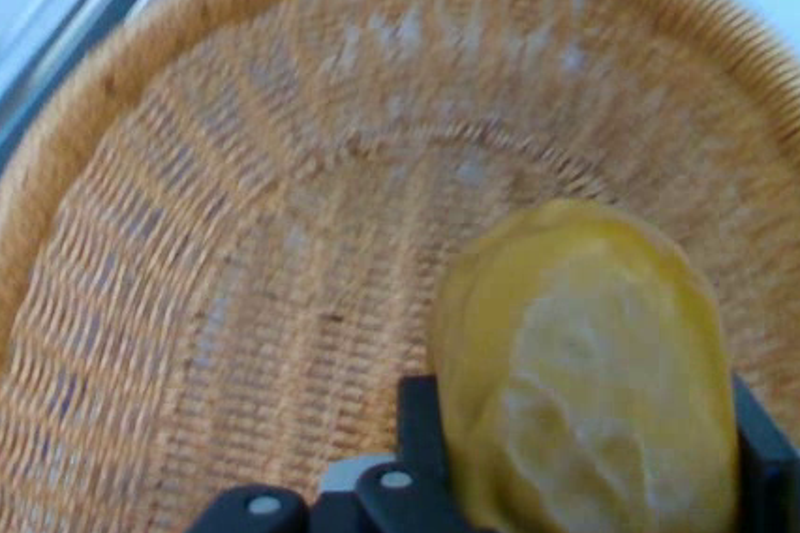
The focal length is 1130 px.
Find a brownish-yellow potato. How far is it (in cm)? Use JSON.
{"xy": [577, 351], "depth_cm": 15.3}
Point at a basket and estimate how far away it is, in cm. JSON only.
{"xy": [228, 220], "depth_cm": 41.4}
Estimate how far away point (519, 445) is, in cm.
14.9
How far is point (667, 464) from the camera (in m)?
0.147
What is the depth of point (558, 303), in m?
0.156
